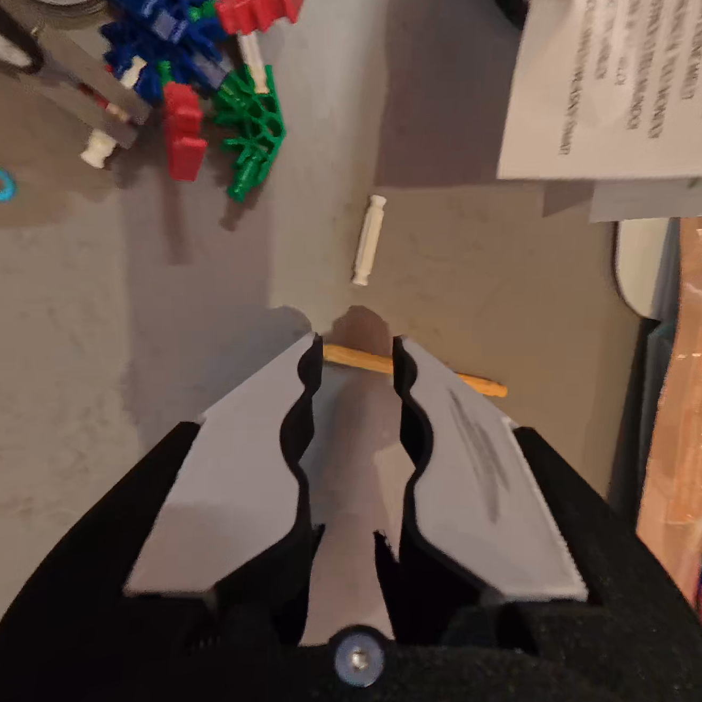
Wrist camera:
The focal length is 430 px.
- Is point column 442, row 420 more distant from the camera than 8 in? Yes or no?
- no
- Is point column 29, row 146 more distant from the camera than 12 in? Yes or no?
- no
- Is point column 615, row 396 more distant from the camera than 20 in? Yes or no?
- no
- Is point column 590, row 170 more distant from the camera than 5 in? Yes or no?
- no
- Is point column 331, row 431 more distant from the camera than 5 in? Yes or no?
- yes
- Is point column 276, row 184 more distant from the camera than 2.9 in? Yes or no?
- yes
